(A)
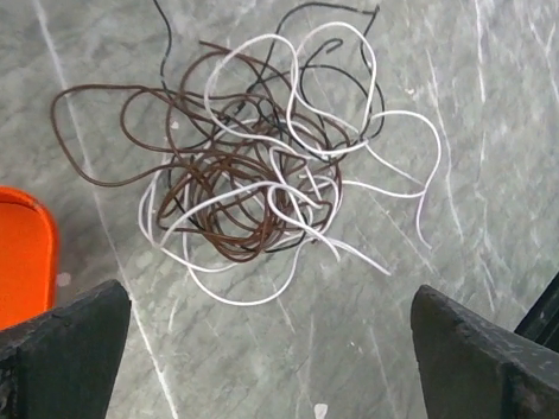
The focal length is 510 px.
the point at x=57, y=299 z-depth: 0.25 meters
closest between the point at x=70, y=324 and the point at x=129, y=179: the point at x=70, y=324
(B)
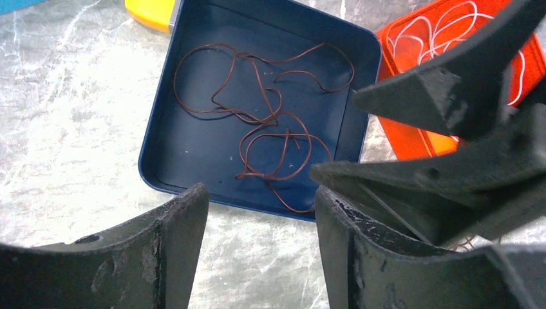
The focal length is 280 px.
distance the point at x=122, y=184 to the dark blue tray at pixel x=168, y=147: 0.05 meters
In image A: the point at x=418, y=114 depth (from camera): 0.34 meters
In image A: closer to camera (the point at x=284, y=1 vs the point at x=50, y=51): the point at x=50, y=51
